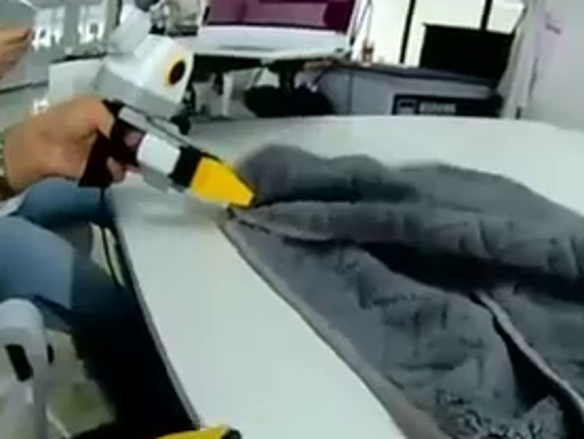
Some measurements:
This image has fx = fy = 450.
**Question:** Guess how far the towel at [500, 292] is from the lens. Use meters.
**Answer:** Looks like 0.223 meters.

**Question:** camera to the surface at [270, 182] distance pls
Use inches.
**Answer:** The camera is 13.9 inches from the surface at [270, 182].

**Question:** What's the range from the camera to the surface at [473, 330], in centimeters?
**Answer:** It's roughly 19.9 centimeters from the lens.

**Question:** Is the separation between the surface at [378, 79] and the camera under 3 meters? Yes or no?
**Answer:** Yes

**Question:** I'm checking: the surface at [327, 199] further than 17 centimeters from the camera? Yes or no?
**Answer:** Yes

